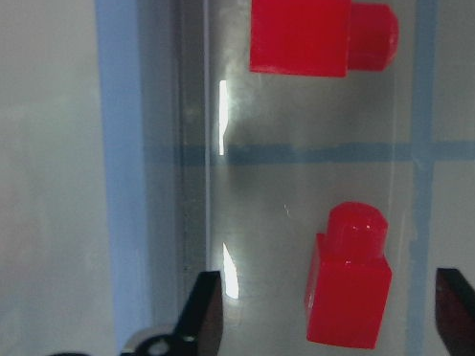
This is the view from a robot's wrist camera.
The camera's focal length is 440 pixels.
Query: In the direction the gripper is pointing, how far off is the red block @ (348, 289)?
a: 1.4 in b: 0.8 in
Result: a: 1.4 in
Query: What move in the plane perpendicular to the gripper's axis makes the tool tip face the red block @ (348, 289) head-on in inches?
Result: Right 0.5 in, down 0.7 in
